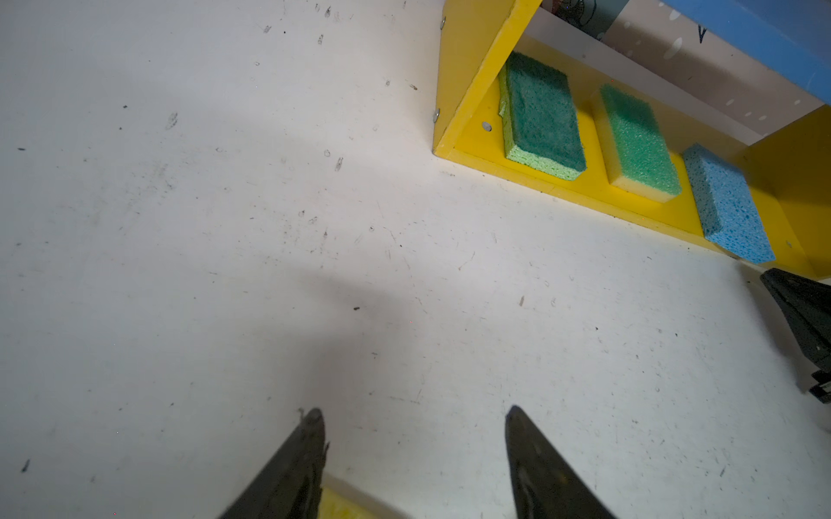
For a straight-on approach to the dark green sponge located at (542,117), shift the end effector 110 mm to the right and 73 mm up.
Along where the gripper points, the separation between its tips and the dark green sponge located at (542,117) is 209 mm.
